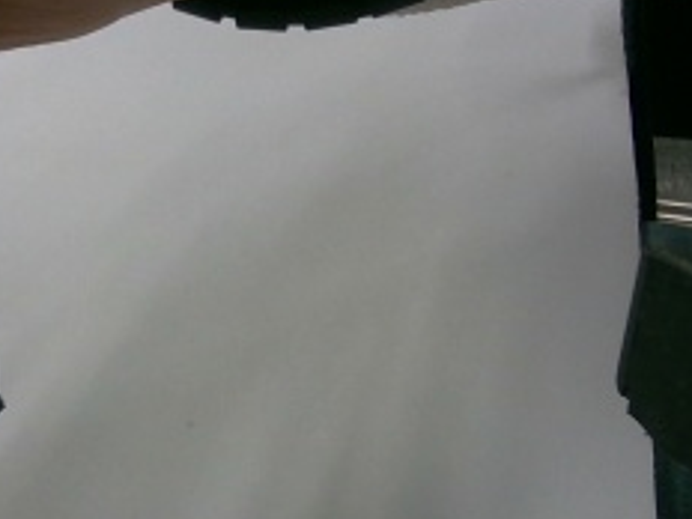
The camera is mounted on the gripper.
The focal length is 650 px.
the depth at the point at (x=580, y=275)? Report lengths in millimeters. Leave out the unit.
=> 281
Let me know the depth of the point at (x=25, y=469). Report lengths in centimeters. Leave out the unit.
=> 21.3
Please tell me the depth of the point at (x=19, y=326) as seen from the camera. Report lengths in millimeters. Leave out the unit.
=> 262
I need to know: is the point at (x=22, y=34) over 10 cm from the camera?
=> no
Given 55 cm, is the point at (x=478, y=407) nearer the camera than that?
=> yes
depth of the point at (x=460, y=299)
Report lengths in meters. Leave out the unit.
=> 0.272
